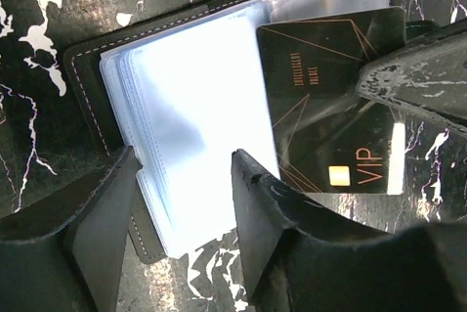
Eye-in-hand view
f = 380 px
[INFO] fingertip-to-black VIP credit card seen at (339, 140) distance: 7.0 centimeters
